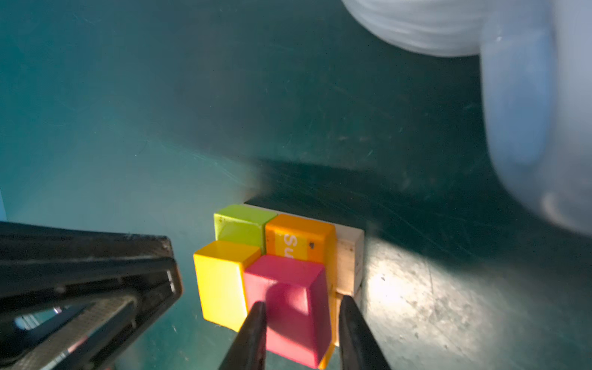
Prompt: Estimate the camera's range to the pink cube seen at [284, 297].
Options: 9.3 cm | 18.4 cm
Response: 9.3 cm

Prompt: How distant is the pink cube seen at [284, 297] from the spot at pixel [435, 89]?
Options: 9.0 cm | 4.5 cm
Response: 9.0 cm

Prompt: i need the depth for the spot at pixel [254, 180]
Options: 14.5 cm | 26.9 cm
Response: 14.5 cm

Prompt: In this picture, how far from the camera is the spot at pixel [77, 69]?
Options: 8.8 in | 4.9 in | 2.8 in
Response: 8.8 in

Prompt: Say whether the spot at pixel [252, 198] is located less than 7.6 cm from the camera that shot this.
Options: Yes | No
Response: No

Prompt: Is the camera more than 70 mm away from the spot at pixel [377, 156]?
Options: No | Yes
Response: Yes

